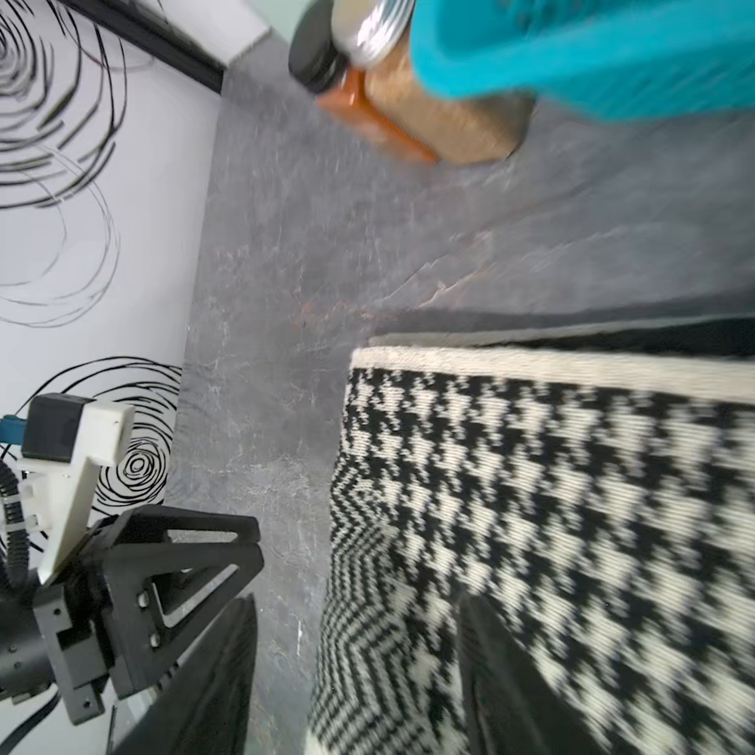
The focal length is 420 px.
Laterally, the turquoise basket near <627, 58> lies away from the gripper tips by 73 millimeters to the right.
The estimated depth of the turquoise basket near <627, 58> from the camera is 116 millimeters.
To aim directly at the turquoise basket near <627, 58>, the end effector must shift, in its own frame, up.
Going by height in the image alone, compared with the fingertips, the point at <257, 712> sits lower.
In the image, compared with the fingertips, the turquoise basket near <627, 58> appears higher.
